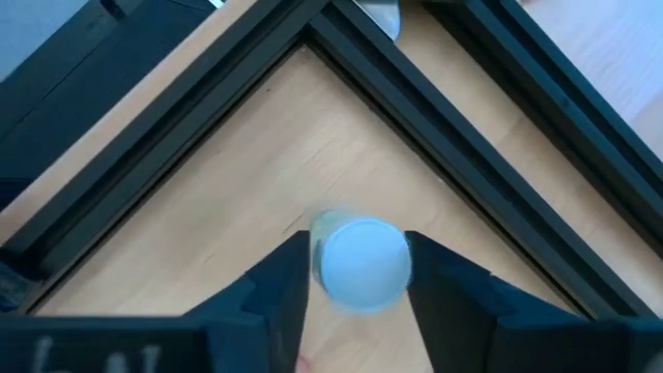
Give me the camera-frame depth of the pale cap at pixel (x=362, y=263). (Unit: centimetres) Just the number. 9.0
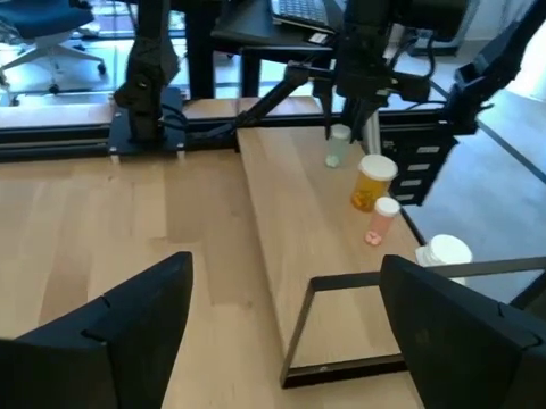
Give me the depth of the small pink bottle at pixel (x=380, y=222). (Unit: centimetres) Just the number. 43.5
